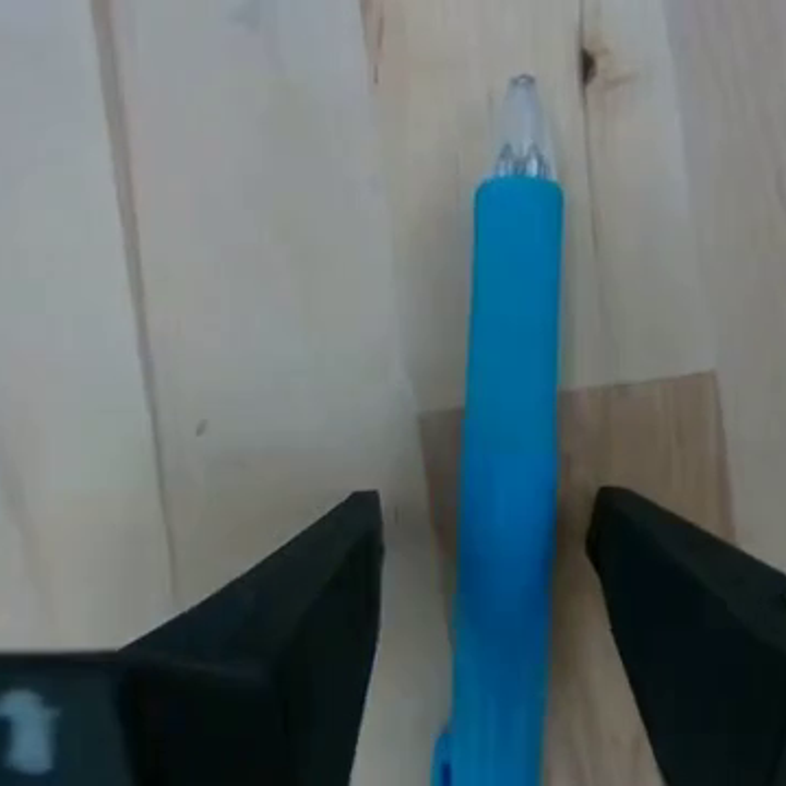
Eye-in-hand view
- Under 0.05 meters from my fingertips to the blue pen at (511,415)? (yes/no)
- Yes
